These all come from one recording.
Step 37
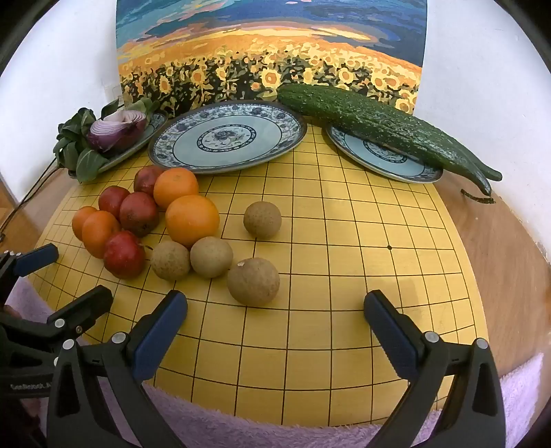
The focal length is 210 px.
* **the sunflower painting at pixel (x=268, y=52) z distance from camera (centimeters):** 21
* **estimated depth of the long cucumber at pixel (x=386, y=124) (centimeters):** 17
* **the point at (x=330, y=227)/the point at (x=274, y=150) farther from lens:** point at (x=274, y=150)
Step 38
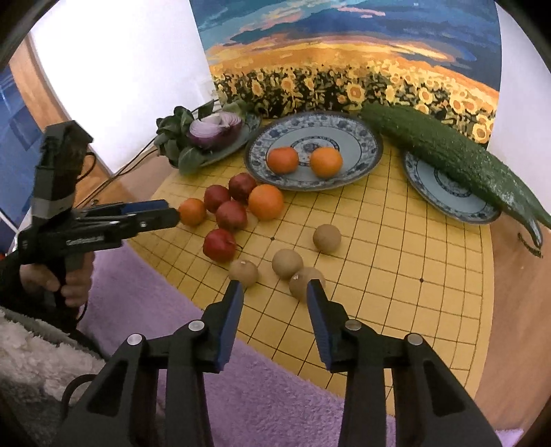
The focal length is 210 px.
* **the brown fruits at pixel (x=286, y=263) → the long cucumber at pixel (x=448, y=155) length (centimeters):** 20
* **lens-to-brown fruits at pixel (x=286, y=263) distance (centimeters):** 16
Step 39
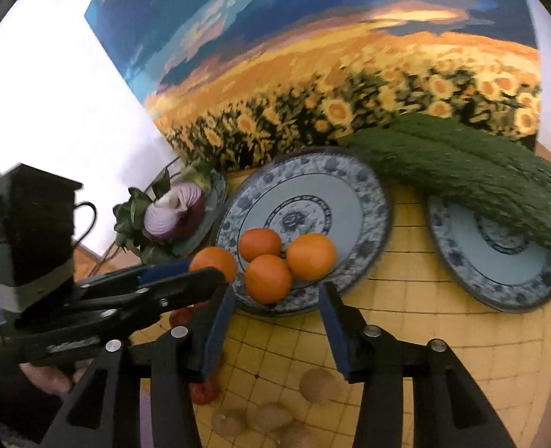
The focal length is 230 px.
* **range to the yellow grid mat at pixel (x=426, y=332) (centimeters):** 11
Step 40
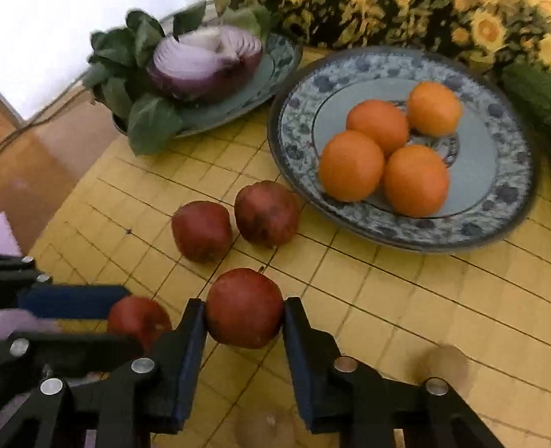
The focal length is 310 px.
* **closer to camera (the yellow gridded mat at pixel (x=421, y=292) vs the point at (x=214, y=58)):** yellow gridded mat at pixel (x=421, y=292)
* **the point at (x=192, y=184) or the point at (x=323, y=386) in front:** point at (x=323, y=386)
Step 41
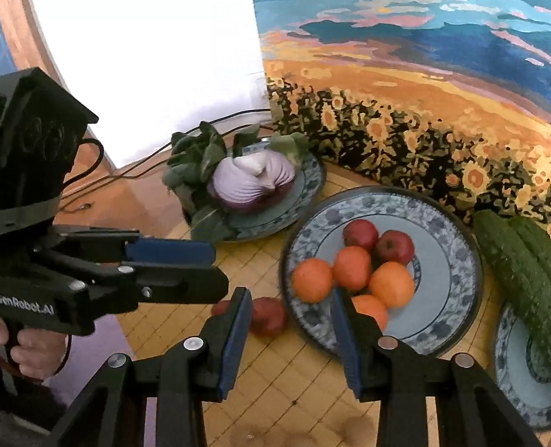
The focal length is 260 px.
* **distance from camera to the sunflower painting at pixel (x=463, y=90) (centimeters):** 15
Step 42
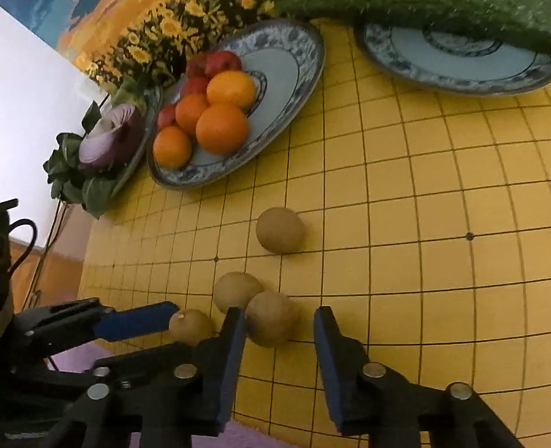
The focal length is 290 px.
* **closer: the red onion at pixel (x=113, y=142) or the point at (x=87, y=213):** red onion at pixel (x=113, y=142)
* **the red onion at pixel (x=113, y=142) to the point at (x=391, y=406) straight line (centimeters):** 30
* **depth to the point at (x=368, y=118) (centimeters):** 16
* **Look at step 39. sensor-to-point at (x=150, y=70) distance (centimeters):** 23
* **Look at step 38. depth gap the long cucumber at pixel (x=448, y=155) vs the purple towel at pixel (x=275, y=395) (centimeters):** 4
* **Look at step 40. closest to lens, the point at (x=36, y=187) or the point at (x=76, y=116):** point at (x=36, y=187)
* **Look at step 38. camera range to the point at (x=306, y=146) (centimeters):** 27
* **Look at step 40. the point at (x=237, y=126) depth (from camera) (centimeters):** 22
